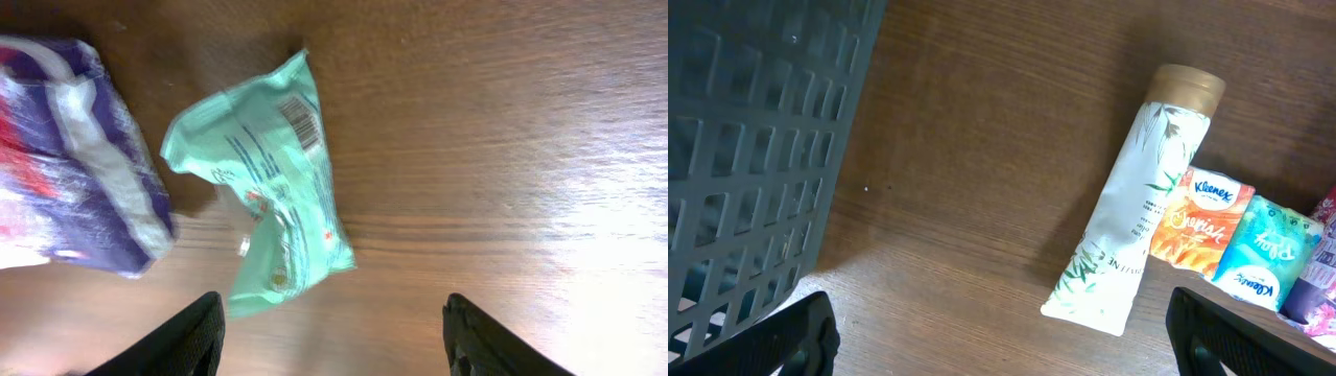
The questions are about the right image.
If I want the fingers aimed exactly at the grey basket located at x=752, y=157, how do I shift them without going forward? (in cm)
13.7 left, 0.6 up
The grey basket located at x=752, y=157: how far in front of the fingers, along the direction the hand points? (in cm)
10.3
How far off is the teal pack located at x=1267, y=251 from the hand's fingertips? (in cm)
24.7
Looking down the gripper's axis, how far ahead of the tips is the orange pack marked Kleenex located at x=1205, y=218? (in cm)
14.7
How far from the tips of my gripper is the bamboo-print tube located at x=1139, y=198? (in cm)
18.4
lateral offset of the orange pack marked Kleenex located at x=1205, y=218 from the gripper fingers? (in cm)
15.4 right
